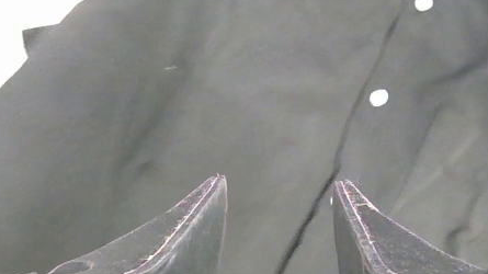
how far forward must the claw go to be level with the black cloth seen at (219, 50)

roughly 5.2 inches

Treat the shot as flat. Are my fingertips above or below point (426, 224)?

above

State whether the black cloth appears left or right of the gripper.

left

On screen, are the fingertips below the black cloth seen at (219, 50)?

yes

